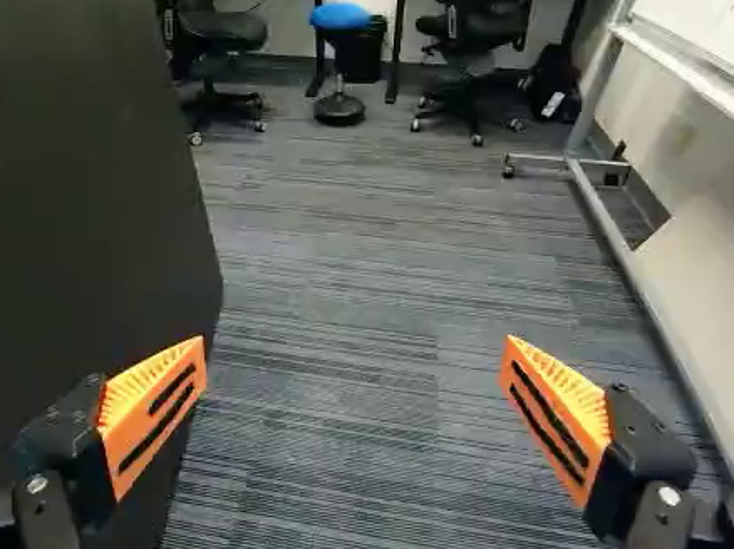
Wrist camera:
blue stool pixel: column 341, row 17
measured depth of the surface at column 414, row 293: 1.40 m
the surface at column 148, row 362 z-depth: 0.15 m
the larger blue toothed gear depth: No larger blue toothed gear in view
